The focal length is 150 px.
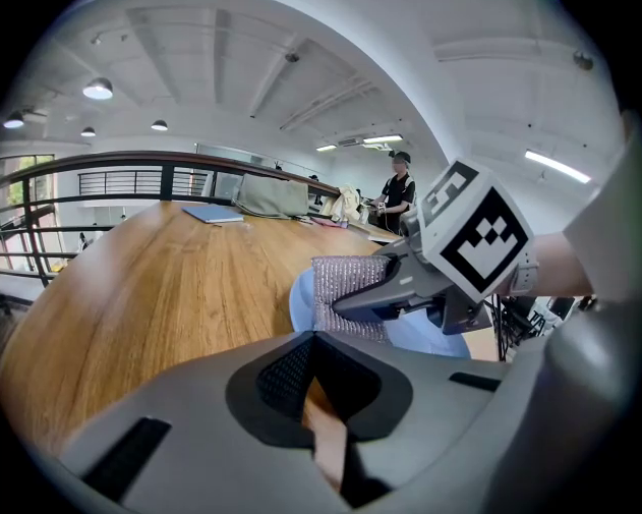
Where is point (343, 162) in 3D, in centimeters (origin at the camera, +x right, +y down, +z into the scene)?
(83.4, -346.2, 503.1)

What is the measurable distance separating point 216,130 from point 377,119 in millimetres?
4871

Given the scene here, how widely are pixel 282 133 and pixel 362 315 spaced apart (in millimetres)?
6254

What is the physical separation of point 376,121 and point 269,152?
365.8 centimetres

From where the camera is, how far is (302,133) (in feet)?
15.320

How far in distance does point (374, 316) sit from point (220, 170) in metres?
0.929

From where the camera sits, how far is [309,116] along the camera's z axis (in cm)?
346.3

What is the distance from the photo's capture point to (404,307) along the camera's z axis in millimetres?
130

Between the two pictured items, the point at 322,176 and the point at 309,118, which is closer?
the point at 309,118

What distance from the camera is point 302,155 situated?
16.845 feet

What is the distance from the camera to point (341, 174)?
5.147m

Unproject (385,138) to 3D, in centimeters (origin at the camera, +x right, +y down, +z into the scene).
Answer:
(160.3, -291.3, 306.7)

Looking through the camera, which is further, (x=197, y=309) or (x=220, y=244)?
(x=220, y=244)

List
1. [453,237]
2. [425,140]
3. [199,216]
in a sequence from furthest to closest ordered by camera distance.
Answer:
[425,140] > [199,216] > [453,237]

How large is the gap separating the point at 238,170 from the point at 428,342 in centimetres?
98.5

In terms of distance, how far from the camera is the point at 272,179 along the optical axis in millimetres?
634

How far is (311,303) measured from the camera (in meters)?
0.190

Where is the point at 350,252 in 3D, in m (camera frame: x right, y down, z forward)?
(0.096, -0.013, 0.490)

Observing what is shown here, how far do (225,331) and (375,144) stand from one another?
4.833m

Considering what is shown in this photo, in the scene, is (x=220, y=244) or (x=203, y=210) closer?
(x=220, y=244)

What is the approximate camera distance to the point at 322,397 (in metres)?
0.101

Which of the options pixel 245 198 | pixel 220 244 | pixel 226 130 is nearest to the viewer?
pixel 220 244

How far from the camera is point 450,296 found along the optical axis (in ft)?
0.301
